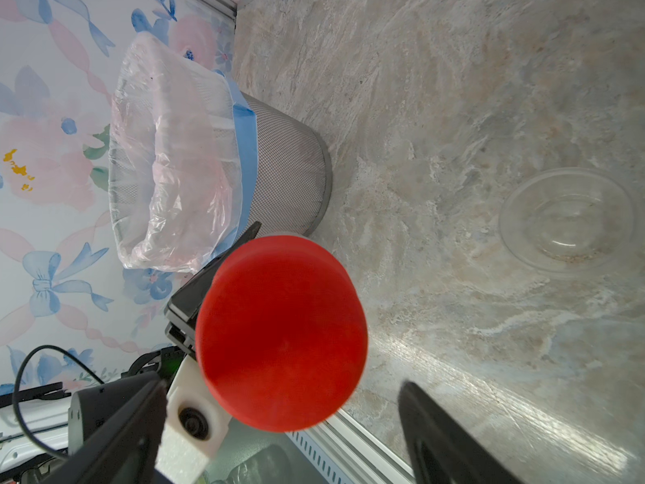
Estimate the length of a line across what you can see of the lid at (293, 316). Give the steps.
Actual span ≈ 6.2 cm
Edges: (212, 393), (345, 269)
Apparent span = sqrt((345 - 212)^2 + (393 - 269)^2) = 182 px
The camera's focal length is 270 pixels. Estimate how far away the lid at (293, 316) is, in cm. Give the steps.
Depth = focal length * actual span / apparent span = 270 * 6.2 / 182 = 9.2 cm
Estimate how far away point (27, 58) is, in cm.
51.8
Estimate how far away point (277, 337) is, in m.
0.095
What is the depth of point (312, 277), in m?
0.097
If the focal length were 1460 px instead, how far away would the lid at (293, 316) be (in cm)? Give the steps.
Depth = focal length * actual span / apparent span = 1460 * 6.2 / 182 = 49.7 cm
